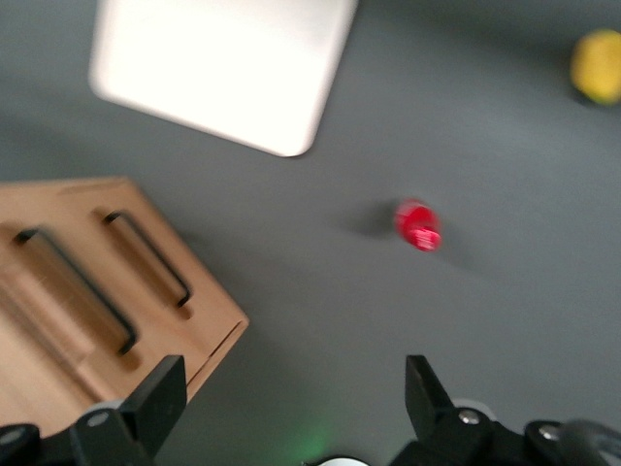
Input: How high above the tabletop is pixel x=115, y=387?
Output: 12.1 inches.
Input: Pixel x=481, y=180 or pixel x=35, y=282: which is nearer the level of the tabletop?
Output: Pixel x=481, y=180.
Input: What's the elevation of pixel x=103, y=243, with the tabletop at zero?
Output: 7.0 inches.
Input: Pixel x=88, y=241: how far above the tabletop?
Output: 7.7 inches.
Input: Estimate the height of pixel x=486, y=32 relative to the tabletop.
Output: 0.0 inches.
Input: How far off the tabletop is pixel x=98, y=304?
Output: 10.2 inches.
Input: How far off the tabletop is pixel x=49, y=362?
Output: 12.9 inches.
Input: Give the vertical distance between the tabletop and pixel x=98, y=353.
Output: 11.7 inches.
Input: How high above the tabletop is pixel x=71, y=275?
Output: 10.3 inches.
